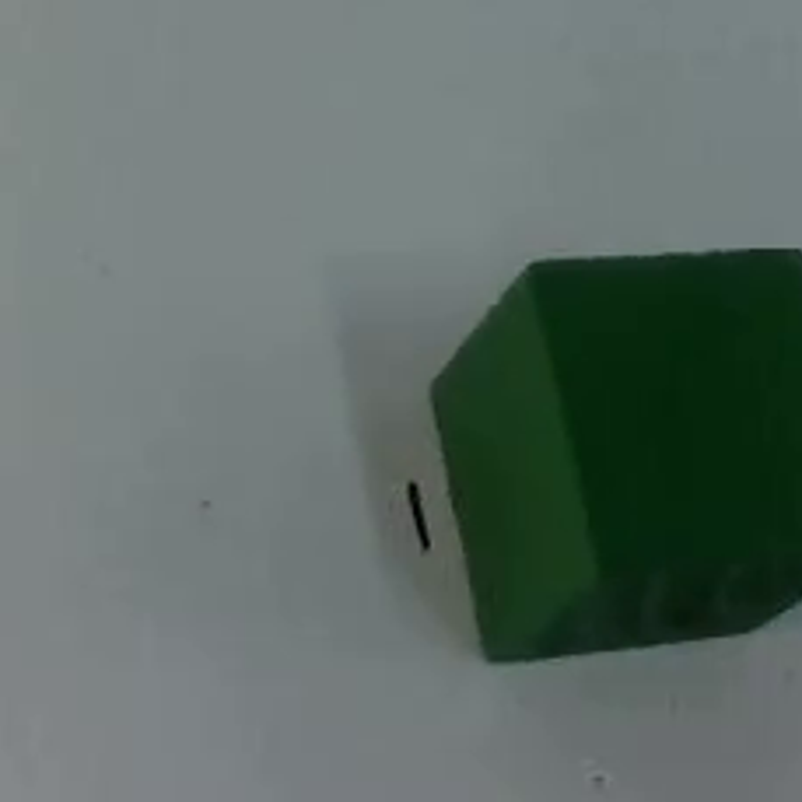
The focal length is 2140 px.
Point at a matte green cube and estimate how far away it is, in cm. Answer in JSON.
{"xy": [660, 467], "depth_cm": 31.8}
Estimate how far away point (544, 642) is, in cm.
34.0
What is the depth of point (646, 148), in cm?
41.4
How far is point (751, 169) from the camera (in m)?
0.420
